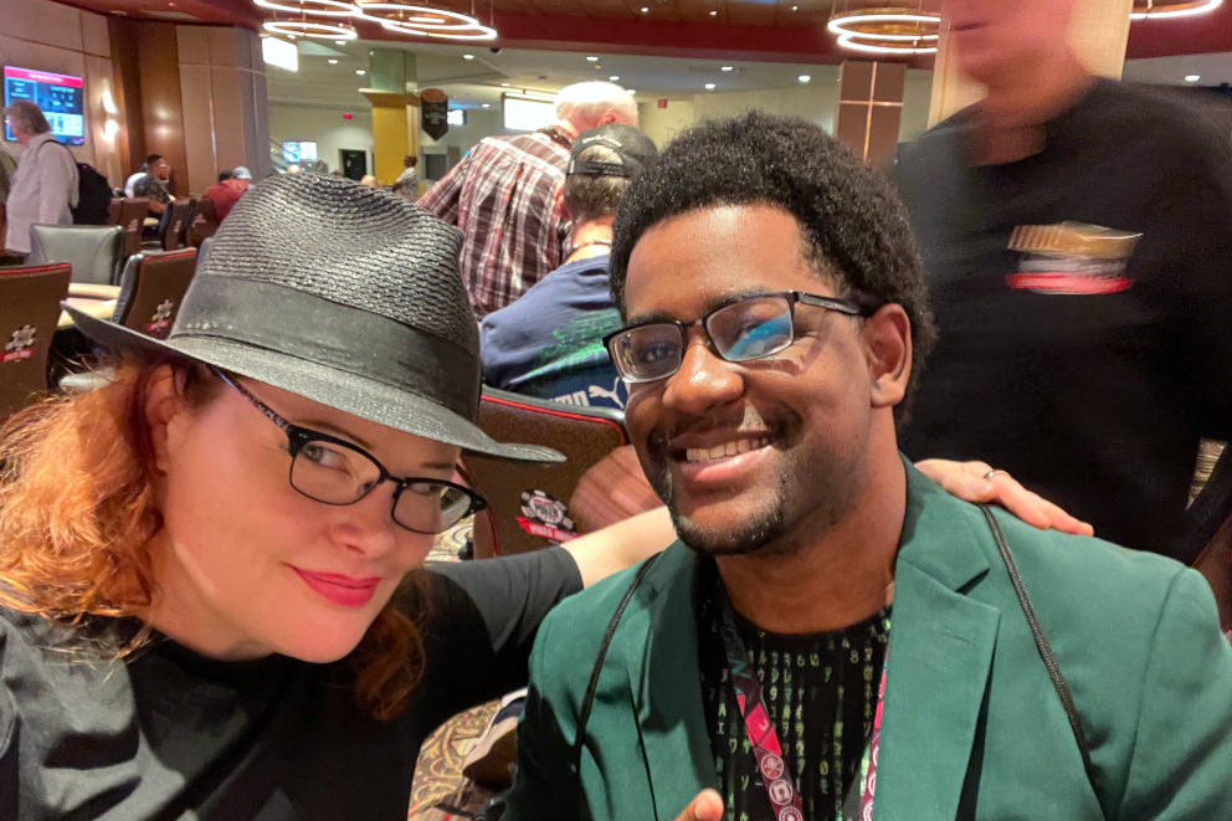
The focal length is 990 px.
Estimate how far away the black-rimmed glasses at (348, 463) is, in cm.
57.3
